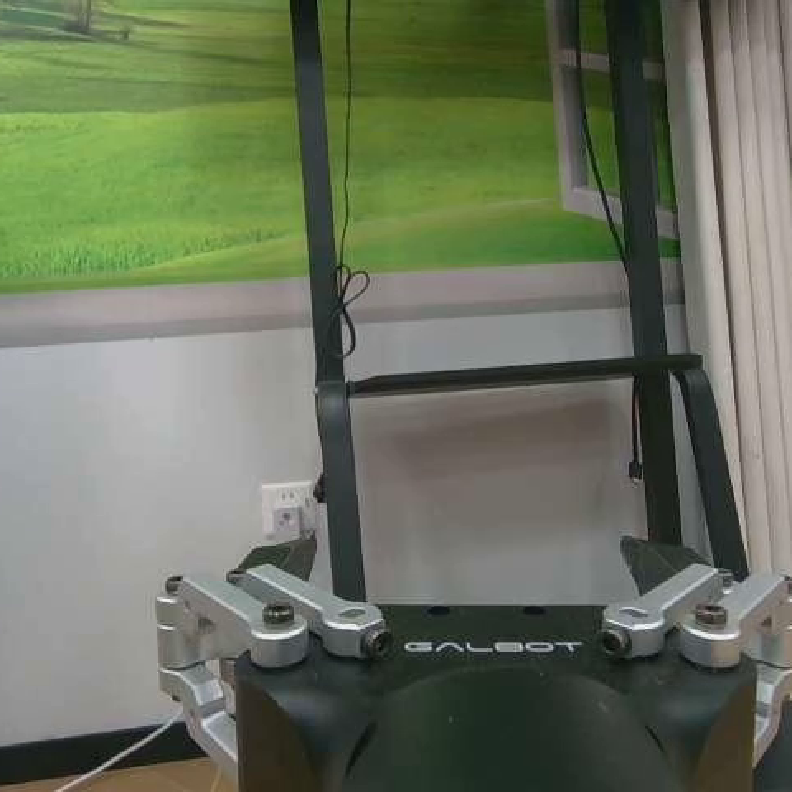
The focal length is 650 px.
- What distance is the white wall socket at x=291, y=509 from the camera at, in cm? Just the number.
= 104.5
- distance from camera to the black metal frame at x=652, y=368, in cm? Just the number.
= 87.2
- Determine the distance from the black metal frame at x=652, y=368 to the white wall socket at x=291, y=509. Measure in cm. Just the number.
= 59.7
